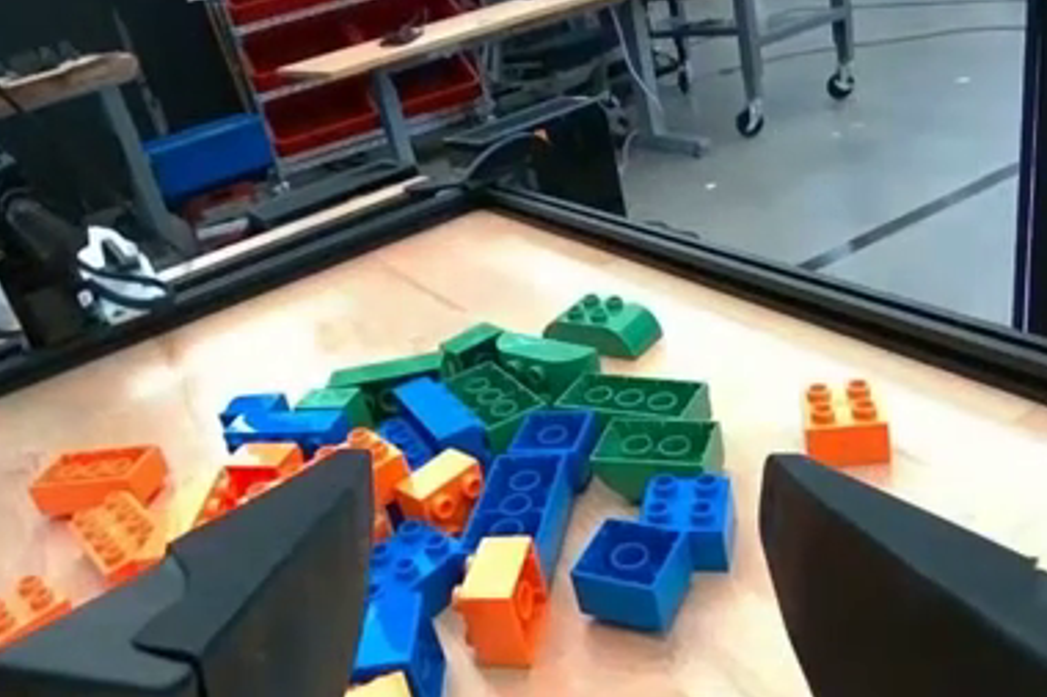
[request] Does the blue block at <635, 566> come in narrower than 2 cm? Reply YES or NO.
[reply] NO
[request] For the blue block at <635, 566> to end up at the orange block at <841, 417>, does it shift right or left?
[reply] right
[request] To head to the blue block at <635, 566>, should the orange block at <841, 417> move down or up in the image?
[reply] down
